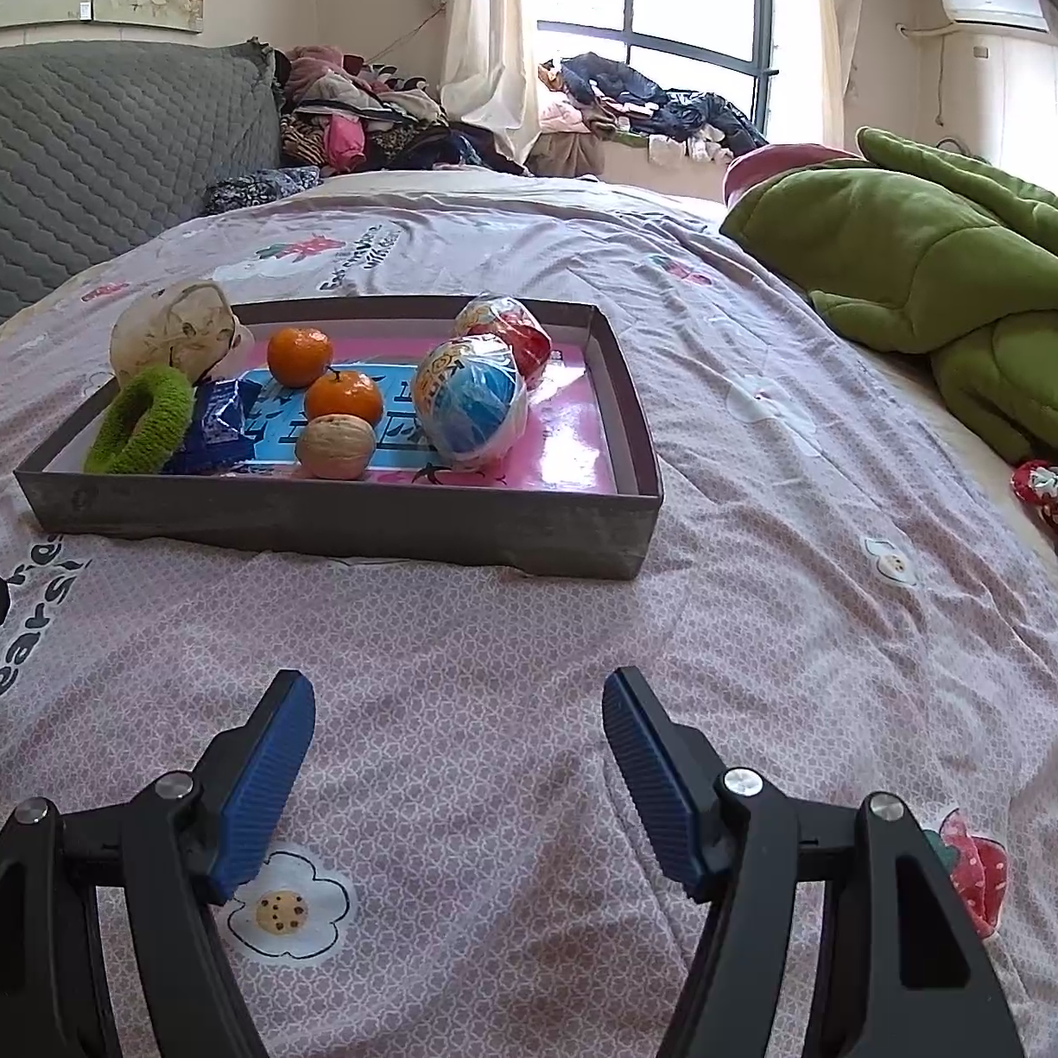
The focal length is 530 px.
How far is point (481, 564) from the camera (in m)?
0.195
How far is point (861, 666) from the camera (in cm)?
15.4
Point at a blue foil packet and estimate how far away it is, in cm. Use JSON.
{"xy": [215, 444], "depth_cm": 23.0}
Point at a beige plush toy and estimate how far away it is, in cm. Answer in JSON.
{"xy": [186, 326], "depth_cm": 23.9}
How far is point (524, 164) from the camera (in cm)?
189.4
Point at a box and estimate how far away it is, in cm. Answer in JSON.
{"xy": [532, 529], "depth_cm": 18.3}
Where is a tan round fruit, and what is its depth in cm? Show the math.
Pixel: (335, 447)
Opposite edges: (296, 444), (374, 449)
Size in pixels = √((374 − 296)² + (449 − 444)²) = 78 px
Physical size ≈ 3.4 cm
Depth = focal length × physical size / size in pixels = 530 × 3.4 / 78 = 23.1 cm
